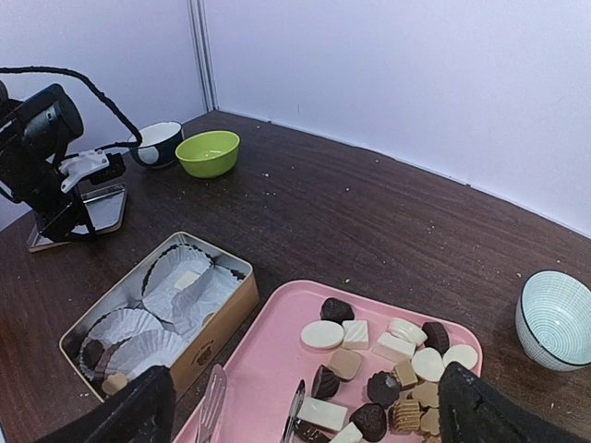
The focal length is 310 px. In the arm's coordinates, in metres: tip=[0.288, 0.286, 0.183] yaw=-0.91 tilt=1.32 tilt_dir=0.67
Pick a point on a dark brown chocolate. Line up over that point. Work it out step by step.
Dark brown chocolate: at (337, 311)
Spot straight below the gripper: below the picture
Offset right in the picture ≈ 0.027 m
Offset up in the picture ≈ 0.136 m
Picture right, in the arm's axes = (cos(yaw), sin(yaw)) = (cos(-0.91), sin(-0.91)) = (0.614, -0.790)
Picture up, in the arm's axes = (-sin(yaw), cos(yaw)) = (0.790, 0.614)
Move = offset right × picture right + offset up × picture up = 0.027 × (0.614, -0.790) + 0.136 × (0.790, 0.614) = (0.124, 0.062) m
Goal = tip + move = (0.288, 0.286) + (0.124, 0.062) = (0.412, 0.348) m
Length of the move = √(0.124² + 0.062²) = 0.139 m
Lined up before the move (within 0.02 m)? 0.139 ≥ 0.02, so no
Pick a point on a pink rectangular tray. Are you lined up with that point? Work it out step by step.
Pink rectangular tray: at (270, 362)
Spot straight below the gripper: below the picture
Offset right in the picture ≈ -0.037 m
Offset up in the picture ≈ 0.092 m
Picture right, in the arm's axes = (cos(yaw), sin(yaw)) = (cos(-0.91), sin(-0.91)) = (0.614, -0.790)
Picture up, in the arm's axes = (-sin(yaw), cos(yaw)) = (0.790, 0.614)
Move = offset right × picture right + offset up × picture up = -0.037 × (0.614, -0.790) + 0.092 × (0.790, 0.614) = (0.050, 0.086) m
Goal = tip + move = (0.288, 0.286) + (0.050, 0.086) = (0.338, 0.372) m
Length of the move = √(0.050² + 0.086²) = 0.099 m
Lined up (within 0.02 m)? 0.099 ≥ 0.02, so no
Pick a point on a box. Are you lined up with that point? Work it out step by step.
Box: at (124, 294)
Spot straight below the gripper: below the picture
Offset right in the picture ≈ -0.195 m
Offset up in the picture ≈ 0.143 m
Picture right, in the arm's axes = (cos(yaw), sin(yaw)) = (cos(-0.91), sin(-0.91)) = (0.614, -0.790)
Picture up, in the arm's axes = (-sin(yaw), cos(yaw)) = (0.790, 0.614)
Move = offset right × picture right + offset up × picture up = -0.195 × (0.614, -0.790) + 0.143 × (0.790, 0.614) = (-0.007, 0.242) m
Goal = tip + move = (0.288, 0.286) + (-0.007, 0.242) = (0.281, 0.528) m
Length of the move = √((-0.007)² + 0.242²) = 0.242 m
Lined up (within 0.02 m)? 0.242 ≥ 0.02, so no
